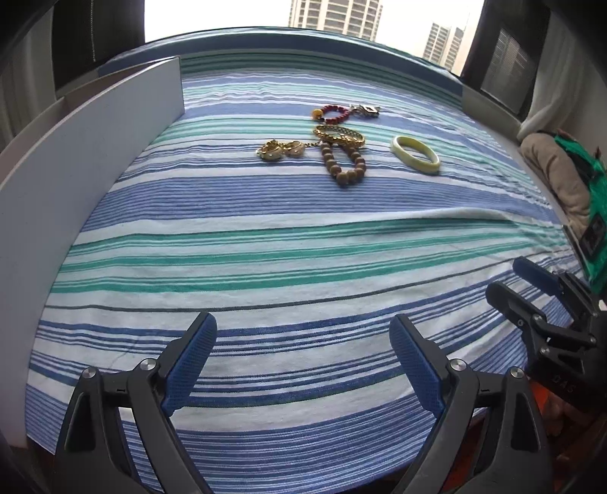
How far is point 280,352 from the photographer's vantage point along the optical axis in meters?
0.13

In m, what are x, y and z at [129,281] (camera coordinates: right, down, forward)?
(-0.123, 0.020, 0.135)

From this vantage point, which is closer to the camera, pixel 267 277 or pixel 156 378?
pixel 156 378

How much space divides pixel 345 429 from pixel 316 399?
0.03m

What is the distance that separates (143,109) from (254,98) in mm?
201

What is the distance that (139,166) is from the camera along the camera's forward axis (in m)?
0.21

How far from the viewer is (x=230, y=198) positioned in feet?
0.63

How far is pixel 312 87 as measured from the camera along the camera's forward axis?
1.352 ft

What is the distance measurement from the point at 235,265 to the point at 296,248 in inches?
1.79

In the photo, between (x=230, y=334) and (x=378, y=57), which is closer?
(x=230, y=334)

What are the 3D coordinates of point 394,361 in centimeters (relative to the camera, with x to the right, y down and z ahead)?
(5.9, 6.9, 12.8)

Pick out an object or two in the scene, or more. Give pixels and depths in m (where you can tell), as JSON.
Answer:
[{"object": "white-walled box", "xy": [76, 159]}, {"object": "brown bead bracelet", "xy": [345, 160]}, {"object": "small silver pendant", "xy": [368, 110], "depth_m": 0.340}, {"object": "gold bangle", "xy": [338, 136]}, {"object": "red bead bracelet", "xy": [333, 113]}, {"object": "beige cushion", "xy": [550, 171]}]

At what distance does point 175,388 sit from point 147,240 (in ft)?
0.43

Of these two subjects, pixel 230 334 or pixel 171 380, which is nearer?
pixel 171 380

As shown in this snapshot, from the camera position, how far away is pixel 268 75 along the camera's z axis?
447mm

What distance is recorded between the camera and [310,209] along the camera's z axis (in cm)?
19.4

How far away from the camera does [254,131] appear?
0.865 feet

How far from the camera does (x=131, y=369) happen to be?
0.10 m
